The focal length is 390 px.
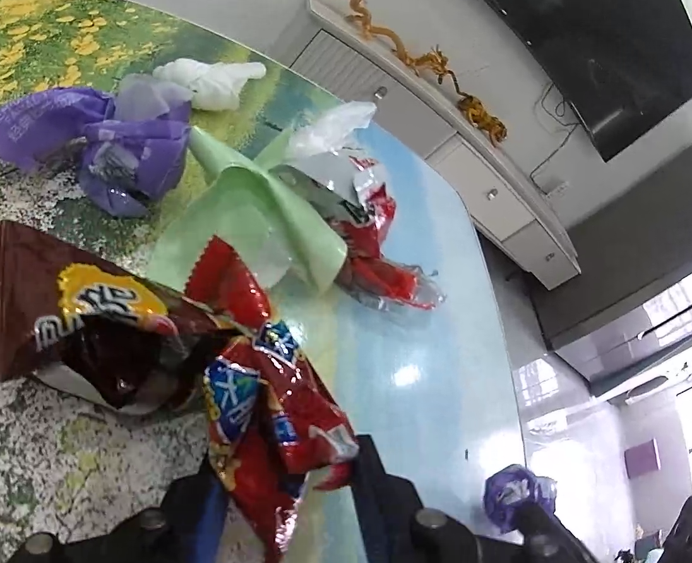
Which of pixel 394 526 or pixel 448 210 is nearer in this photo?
pixel 394 526

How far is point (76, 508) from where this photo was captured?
78 millimetres

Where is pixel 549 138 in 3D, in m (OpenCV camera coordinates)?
(0.979, -0.707, 1.583)

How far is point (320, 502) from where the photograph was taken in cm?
13.4

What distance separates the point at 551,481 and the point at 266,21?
148.6 centimetres

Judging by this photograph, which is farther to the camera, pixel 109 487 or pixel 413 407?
pixel 413 407

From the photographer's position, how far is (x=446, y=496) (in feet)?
0.600

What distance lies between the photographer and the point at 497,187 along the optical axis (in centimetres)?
146.7

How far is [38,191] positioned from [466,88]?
5.245ft

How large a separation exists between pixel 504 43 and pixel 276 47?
86.1 centimetres

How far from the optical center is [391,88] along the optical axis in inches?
44.11

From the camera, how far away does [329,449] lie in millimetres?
98

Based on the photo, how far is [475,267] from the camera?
14.35 inches

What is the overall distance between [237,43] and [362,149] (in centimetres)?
16.0

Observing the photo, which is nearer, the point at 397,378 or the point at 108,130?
the point at 108,130

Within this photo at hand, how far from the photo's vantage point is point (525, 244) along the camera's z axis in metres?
1.730

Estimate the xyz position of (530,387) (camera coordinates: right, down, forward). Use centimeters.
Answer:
(83.2, 43.3, 154.2)

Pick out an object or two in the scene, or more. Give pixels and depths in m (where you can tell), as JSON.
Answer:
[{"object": "brown wrapper", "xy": [77, 323]}, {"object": "red snack wrapper", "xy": [273, 417], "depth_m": 0.097}]
